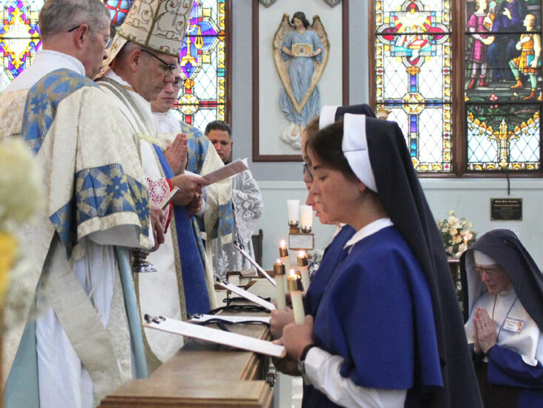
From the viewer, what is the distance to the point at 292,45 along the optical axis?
993cm

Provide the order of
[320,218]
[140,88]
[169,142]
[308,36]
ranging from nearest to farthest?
[320,218]
[140,88]
[169,142]
[308,36]

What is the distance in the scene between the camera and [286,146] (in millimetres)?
9965

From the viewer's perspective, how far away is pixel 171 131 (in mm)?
4811

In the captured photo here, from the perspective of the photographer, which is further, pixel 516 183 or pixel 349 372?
pixel 516 183

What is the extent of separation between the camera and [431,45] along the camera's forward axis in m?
10.4

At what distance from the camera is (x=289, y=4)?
32.8 ft

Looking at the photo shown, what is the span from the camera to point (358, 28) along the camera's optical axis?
32.9 feet

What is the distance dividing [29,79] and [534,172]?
866 cm

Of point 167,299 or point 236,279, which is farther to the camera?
point 236,279

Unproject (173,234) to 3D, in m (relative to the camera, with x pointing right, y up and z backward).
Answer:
(-0.44, -0.14, -3.32)

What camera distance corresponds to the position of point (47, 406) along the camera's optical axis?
2.36m

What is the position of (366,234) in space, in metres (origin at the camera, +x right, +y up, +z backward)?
(0.25, -0.08, -1.95)

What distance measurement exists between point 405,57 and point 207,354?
9.15 m

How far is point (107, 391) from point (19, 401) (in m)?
0.29

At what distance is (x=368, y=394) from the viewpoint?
1718mm

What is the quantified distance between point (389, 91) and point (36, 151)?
27.3 feet

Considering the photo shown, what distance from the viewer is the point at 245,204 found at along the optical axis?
6.41 meters

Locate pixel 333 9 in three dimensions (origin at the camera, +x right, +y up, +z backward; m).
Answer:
(0.85, 2.67, -9.99)

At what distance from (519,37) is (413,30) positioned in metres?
1.48

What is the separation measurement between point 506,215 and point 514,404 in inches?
266

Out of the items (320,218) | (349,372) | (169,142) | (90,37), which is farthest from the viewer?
(169,142)

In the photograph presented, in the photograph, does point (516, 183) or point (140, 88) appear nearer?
point (140, 88)
